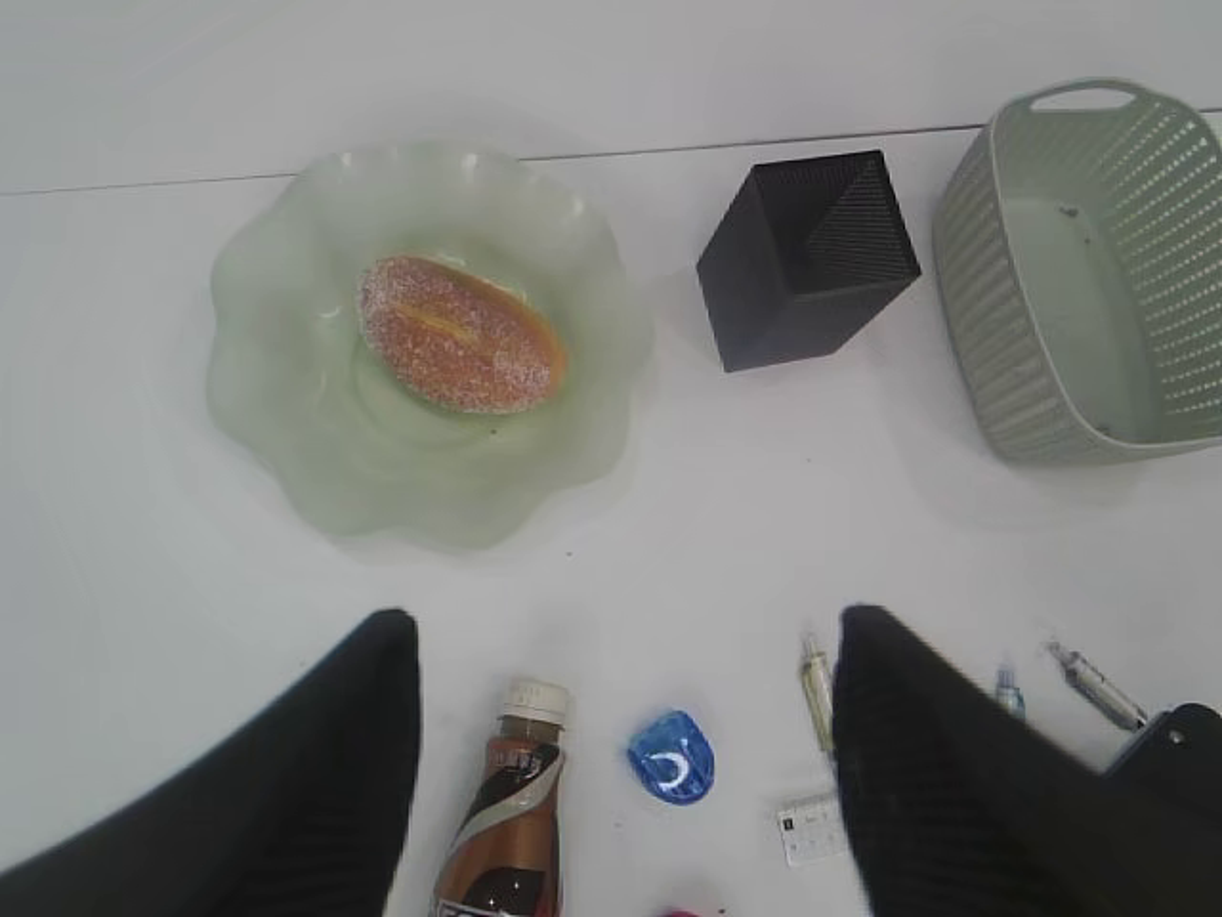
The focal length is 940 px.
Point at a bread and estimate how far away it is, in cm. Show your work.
Position in the image: (455, 339)
Edge pixels: (361, 292), (556, 390)
Size in pixels = √((556 - 361)² + (390 - 292)²) = 218 px
Real size ≈ 11.0 cm
Depth = focal length × real size / size in pixels = 940 × 11.0 / 218 = 47.4 cm
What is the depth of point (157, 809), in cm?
7.5
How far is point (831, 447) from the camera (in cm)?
54.6
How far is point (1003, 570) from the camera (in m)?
0.541
